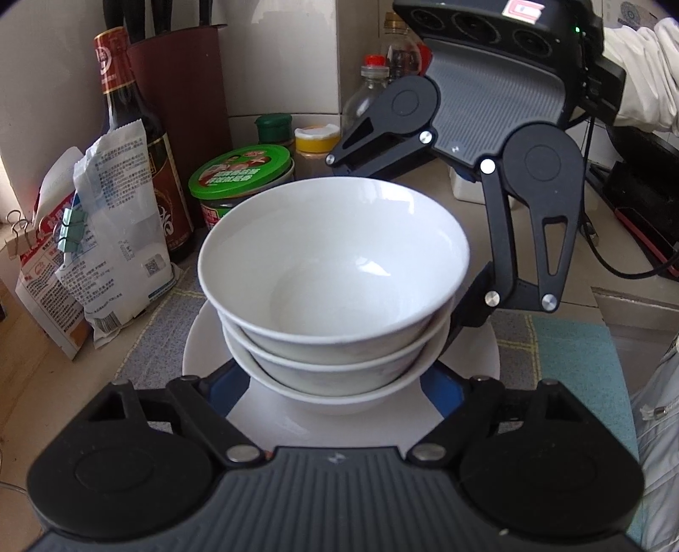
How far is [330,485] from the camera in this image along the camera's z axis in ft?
0.16

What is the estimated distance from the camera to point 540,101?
107 millimetres

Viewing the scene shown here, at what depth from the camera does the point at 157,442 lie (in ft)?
0.19

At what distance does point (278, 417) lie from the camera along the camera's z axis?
0.18 metres

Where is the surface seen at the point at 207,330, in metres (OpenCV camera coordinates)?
(-0.077, 0.027, 0.179)

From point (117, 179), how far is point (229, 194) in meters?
0.10

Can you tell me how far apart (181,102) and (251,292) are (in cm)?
24.8

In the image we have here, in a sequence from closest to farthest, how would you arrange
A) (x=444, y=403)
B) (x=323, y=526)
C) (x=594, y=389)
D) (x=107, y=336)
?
(x=323, y=526) → (x=444, y=403) → (x=594, y=389) → (x=107, y=336)

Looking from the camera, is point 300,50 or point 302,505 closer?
point 302,505

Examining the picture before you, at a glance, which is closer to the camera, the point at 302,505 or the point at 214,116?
the point at 302,505

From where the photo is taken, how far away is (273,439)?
169 millimetres

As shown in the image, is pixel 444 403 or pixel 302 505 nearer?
pixel 302 505

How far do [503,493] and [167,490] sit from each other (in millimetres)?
63

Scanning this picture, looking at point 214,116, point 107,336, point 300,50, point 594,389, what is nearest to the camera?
point 594,389

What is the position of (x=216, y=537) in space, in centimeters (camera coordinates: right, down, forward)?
(-1.9, 4.0, 3.6)

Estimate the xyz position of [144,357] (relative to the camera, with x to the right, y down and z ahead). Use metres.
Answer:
(-0.152, 0.057, 0.213)

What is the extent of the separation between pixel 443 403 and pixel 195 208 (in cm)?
29.7

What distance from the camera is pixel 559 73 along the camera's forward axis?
8.6cm

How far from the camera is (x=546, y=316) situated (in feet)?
0.76

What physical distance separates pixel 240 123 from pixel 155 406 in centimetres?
36.4

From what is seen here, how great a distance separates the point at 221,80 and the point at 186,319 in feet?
0.87

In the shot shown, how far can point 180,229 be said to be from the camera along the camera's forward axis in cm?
28.1

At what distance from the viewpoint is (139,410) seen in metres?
0.07
